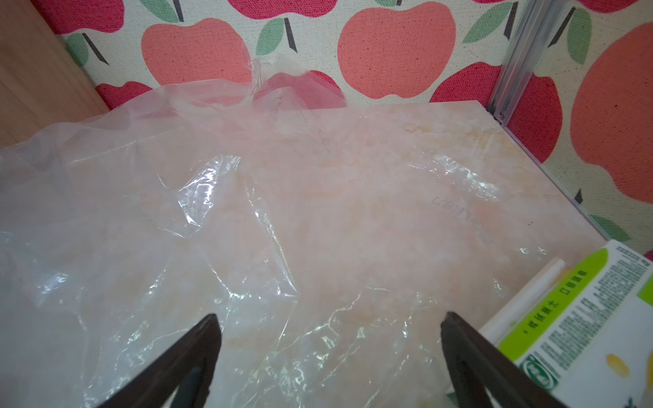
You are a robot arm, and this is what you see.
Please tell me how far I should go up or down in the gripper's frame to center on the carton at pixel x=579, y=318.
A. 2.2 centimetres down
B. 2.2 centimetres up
A. 2.2 centimetres down
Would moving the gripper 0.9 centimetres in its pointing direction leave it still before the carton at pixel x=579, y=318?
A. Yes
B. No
A. Yes
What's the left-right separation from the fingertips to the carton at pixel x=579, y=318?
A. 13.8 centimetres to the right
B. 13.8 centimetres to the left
A. 13.8 centimetres to the right
